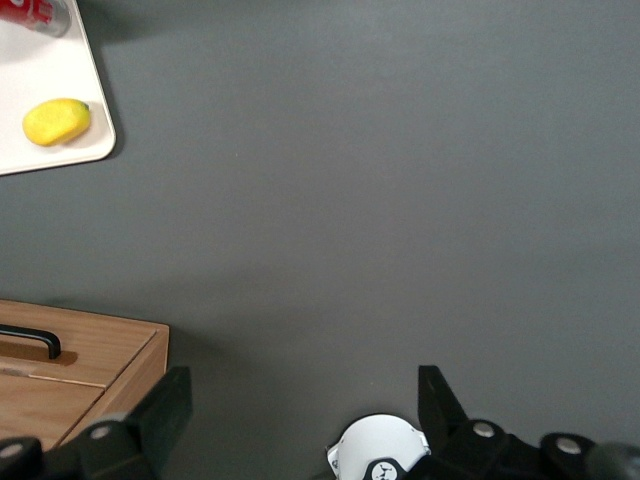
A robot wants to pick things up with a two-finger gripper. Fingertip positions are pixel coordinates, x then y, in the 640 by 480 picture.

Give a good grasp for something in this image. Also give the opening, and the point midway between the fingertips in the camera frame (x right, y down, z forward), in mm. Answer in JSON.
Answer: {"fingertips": [[46, 97], [80, 145]], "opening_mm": 69, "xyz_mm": [-349, -159, 511]}

